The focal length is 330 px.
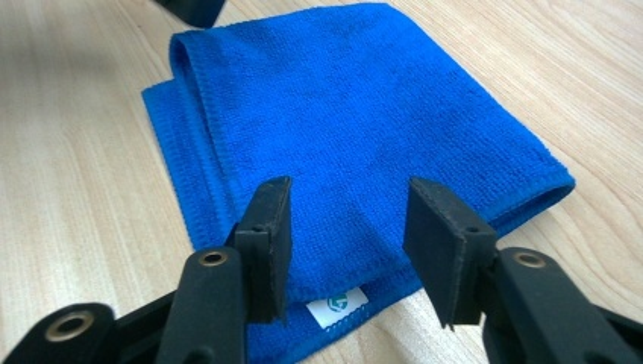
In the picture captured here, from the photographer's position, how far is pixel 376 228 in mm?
132

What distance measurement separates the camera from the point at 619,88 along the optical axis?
0.601 ft

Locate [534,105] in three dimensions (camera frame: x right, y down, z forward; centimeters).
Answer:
(11.7, -4.2, 18.0)

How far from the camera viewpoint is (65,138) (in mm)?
185

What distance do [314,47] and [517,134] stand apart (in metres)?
0.108

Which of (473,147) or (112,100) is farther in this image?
(112,100)

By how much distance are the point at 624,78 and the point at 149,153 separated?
26.9cm

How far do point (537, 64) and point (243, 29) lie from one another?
0.173 m

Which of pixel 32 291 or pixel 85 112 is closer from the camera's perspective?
pixel 32 291

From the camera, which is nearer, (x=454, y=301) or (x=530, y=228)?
(x=454, y=301)

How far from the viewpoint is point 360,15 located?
0.187m

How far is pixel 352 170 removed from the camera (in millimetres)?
147

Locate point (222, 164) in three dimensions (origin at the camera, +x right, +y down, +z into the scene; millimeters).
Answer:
(-44, -8, 147)

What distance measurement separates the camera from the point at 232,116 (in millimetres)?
158

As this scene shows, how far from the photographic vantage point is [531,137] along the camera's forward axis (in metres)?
0.132

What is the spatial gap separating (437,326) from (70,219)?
174 mm

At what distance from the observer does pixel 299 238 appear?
0.131m

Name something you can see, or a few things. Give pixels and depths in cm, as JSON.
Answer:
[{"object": "white label", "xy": [338, 305], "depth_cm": 12.6}, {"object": "cloth", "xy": [341, 97], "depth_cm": 16.6}]
